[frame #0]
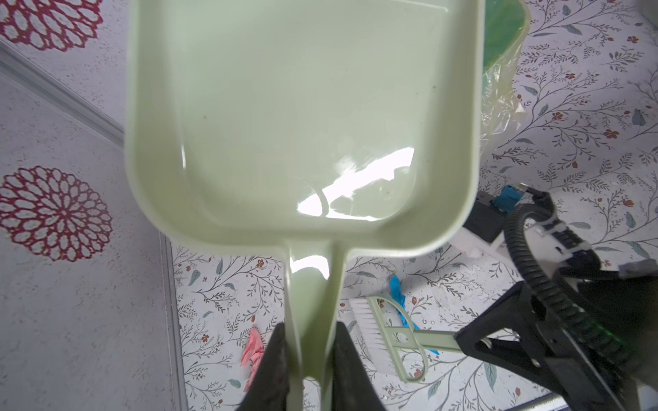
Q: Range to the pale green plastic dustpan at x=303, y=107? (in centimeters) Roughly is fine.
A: 9
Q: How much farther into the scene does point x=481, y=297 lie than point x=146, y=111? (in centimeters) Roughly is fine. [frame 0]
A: 28
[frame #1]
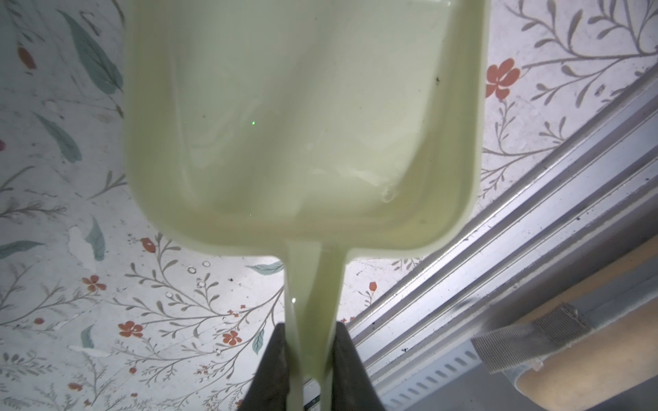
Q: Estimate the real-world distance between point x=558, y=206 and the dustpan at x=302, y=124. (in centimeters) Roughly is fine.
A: 18
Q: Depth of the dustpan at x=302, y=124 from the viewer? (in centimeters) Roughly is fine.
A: 10
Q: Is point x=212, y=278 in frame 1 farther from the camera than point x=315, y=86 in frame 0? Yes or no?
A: Yes
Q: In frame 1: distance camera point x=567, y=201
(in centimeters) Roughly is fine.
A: 15
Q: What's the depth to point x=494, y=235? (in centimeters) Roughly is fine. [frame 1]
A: 16
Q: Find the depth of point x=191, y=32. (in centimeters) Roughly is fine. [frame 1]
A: 9
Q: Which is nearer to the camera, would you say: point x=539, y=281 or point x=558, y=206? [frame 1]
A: point x=558, y=206
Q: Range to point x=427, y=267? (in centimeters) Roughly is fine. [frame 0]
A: 39
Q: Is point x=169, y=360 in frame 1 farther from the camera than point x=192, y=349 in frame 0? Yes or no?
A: No
